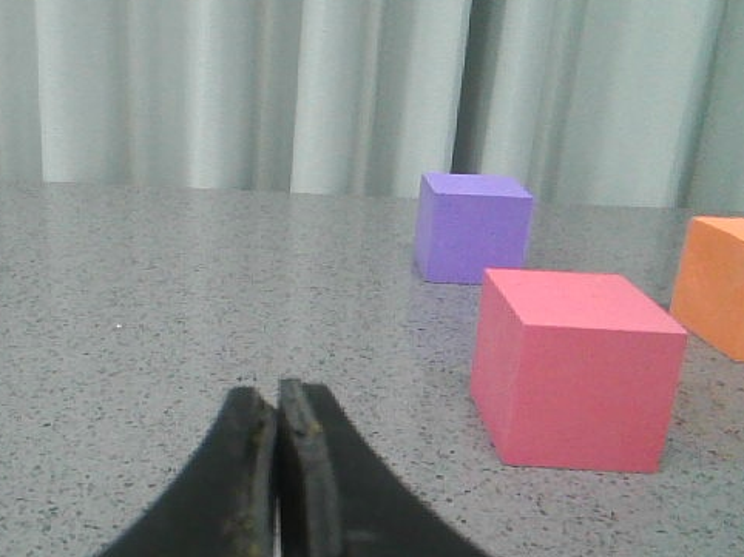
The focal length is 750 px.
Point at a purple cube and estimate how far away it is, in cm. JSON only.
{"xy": [474, 229], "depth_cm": 47.7}
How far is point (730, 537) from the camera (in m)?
0.262
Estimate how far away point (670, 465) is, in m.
0.302
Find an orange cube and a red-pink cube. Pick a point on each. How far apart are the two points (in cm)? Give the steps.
Orange cube: pixel (724, 287), depth ≈ 40.7 cm
Red-pink cube: pixel (574, 369), depth ≈ 28.3 cm
Offset in the image plane ≈ 13.1 cm
Depth offset = 40.7 − 28.3 = 12.4 cm
Total distance = √(offset in the image plane² + depth offset²) = √(13.1² + 12.4²) = 18.0 cm
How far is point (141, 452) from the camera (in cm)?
29.4
